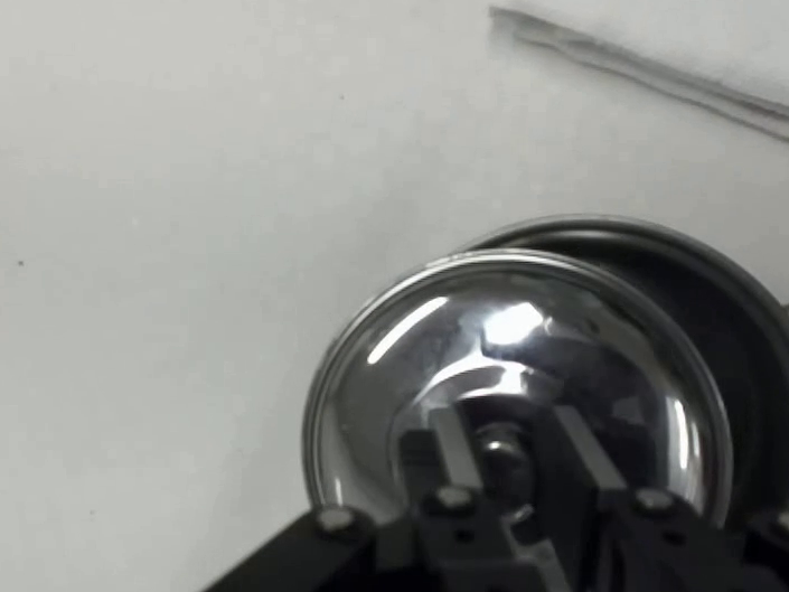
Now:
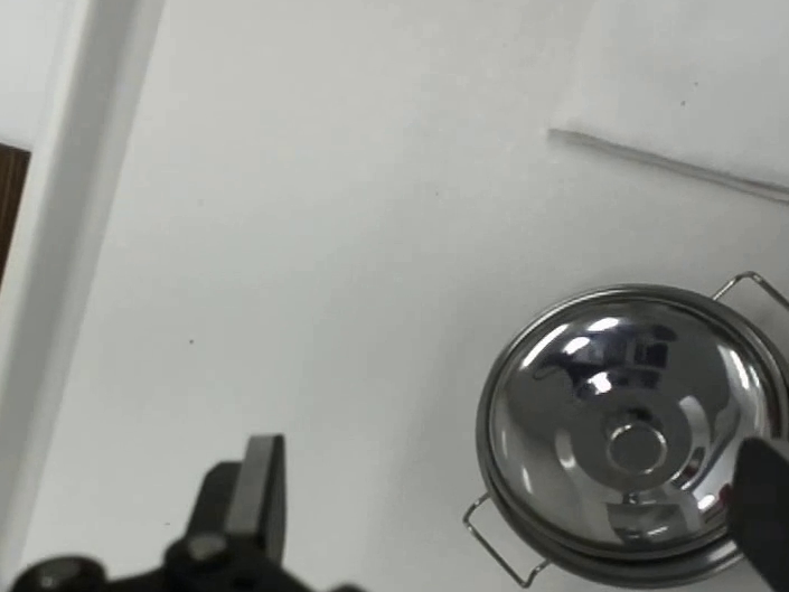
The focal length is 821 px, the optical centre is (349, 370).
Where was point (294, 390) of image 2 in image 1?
[136, 337]
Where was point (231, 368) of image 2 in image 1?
[62, 302]
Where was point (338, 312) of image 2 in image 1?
[201, 241]
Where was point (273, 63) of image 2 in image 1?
out of view
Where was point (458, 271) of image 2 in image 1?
[356, 200]
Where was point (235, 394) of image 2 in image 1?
[64, 336]
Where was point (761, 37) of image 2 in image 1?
out of view
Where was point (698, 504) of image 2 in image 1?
hidden
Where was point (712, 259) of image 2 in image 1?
[688, 211]
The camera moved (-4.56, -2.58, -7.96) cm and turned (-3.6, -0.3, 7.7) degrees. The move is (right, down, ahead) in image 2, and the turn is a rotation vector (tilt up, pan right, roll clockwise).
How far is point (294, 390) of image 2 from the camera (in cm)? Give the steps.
Same point in image 1: (136, 337)
Lens distortion: small
Without the rotation = (136, 337) rotated by (3.6, 0.3, -7.7) degrees = (134, 314)
Disparity in x = 134 − 294 = -160 px
Pixels from centre = 134 − 349 = -215 px
Depth = (focal length × move right − pixels from centre × move ahead) / disparity = (821 × (-4.56) − (-215) × (-7.96)) / (-160) = (-3743.76 − 1711.4) / (-160) = -5455.16 / (-160) = 34.1 cm
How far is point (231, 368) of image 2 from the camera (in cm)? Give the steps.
Same point in image 1: (62, 302)
Lens distortion: small
Without the rotation = (62, 302) rotated by (3.6, 0.3, -7.7) degrees = (55, 289)
Disparity in x = 55 − 231 = -176 px
Pixels from centre = 55 − 349 = -294 px
Depth = (focal length × move right − pixels from centre × move ahead) / disparity = (821 × (-4.56) − (-294) × (-7.96)) / (-176) = (-3743.76 − 2340.24) / (-176) = -6084 / (-176) = 34.6 cm
